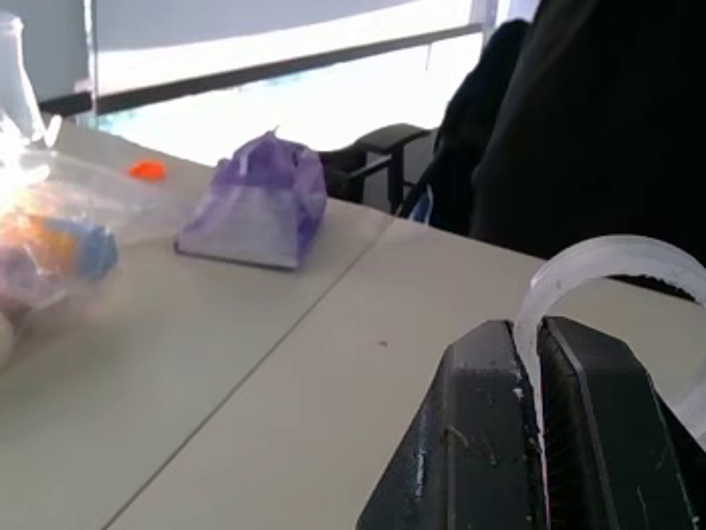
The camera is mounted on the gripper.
Input: From the camera, how far is point (x=491, y=492)? Measure in inches.
Output: approximately 2.5 inches
Input: Camera distance of point (x=630, y=492)? Measure in inches.
Output: approximately 2.5 inches
Input: Compute the depth difference, point (x=295, y=321) minus point (x=628, y=506). Measure in inches.
Output: approximately 19.1 inches
Input: Does point (x=525, y=166) lie beyond 50 inches of the camera? Return a boolean.
Output: false
Input: Any idea how far point (x=491, y=492) is from point (x=525, y=166)? Measure in inches.
Output: approximately 30.6 inches
